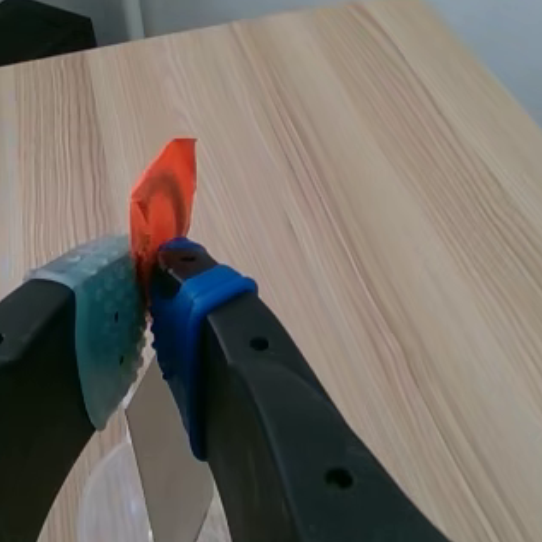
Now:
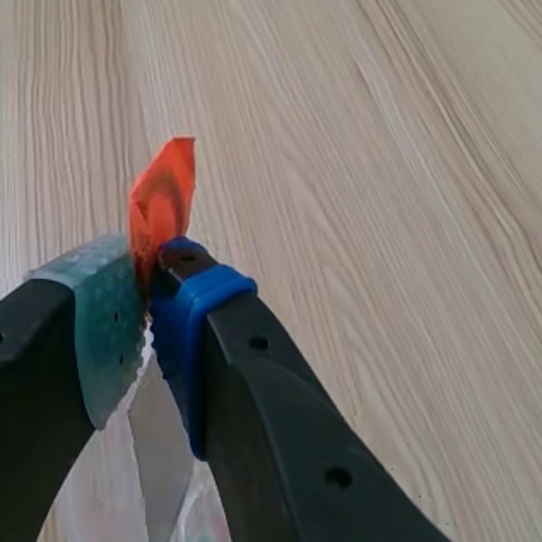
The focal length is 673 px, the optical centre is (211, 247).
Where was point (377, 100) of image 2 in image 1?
[301, 245]
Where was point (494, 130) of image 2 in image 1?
[386, 272]
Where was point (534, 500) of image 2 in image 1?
out of view
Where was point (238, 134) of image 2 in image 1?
hidden
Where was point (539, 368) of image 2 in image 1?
[409, 451]
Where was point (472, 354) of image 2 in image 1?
[363, 441]
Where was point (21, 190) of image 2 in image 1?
hidden
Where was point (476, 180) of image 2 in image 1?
[371, 310]
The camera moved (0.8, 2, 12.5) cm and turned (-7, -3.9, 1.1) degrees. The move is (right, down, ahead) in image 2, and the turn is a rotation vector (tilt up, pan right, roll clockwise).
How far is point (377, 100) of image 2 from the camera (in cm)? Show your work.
In image 1: (301, 245)
Lens distortion: small
Without the rotation = (301, 245) rotated by (7, 3.9, -1.1) degrees = (348, 160)
Shift in y = 160 - 100 = 60 px
Pixels from centre = 160 - 247 = -87 px
Depth = (focal length · move down - pixels from centre · move ahead) / shift = (673 · 2 - (-87) · 12.5) / 60 = (1346 - (-1087.5)) / 60 = 2433.5 / 60 = 40.6 cm
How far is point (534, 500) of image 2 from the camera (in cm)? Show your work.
In image 1: out of view, so can't triangulate
Estimated depth ≈ 27.1 cm
